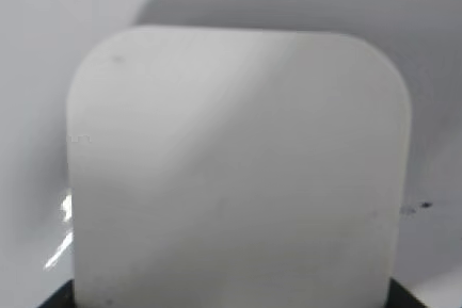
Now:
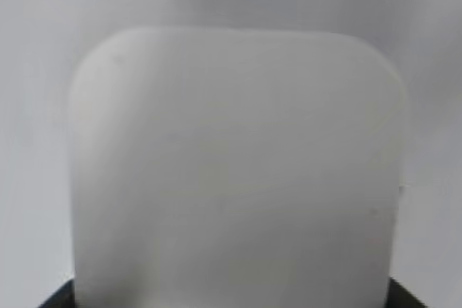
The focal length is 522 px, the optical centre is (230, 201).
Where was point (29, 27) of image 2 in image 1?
out of view
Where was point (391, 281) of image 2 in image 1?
on the gripper
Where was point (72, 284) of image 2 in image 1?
on the gripper
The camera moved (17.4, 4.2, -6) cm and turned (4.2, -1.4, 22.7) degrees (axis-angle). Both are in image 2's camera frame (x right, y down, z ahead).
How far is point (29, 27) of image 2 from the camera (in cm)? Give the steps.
In image 1: out of view, so can't triangulate
Estimated depth: about 19.4 cm
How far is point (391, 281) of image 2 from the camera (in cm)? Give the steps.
In image 1: it moves with the camera, so can't triangulate
Estimated depth: about 11.1 cm
